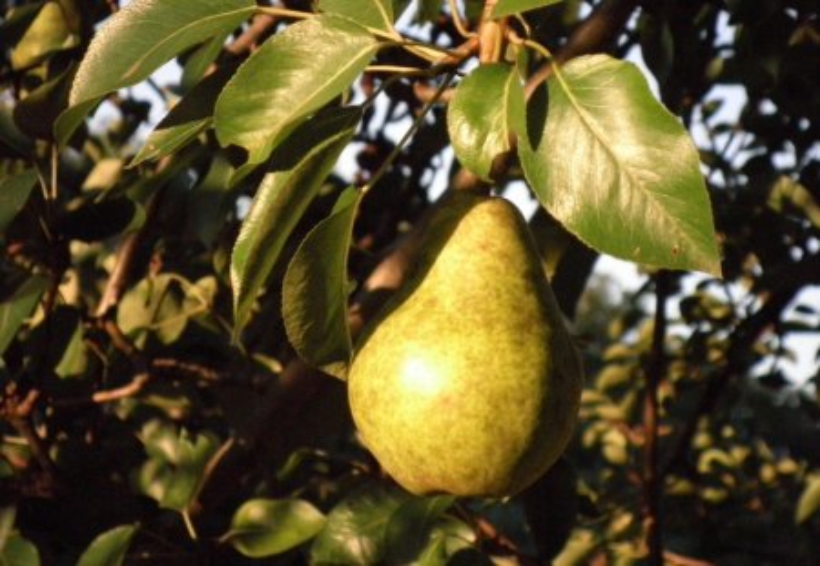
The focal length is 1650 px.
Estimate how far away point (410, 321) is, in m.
0.52
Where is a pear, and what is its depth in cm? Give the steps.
Location: (469, 359)
Opposite edges: (454, 494), (487, 199)
Apparent size = sqrt((487 - 454)**2 + (494 - 199)**2) = 297 px
Actual size ~ 9.2 cm
Distance from the camera = focal length * actual size / apparent size = 1650 * 9.2 / 297 = 51.1 cm
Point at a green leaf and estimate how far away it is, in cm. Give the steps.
Location: (285, 201)
Opposite edges: (235, 332), (336, 108)
Apparent size = sqrt((336 - 235)**2 + (332 - 108)**2) = 246 px
Actual size ~ 7.4 cm
Distance from the camera = focal length * actual size / apparent size = 1650 * 7.4 / 246 = 49.6 cm
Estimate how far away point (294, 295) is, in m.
0.50
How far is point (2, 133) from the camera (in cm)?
69.7
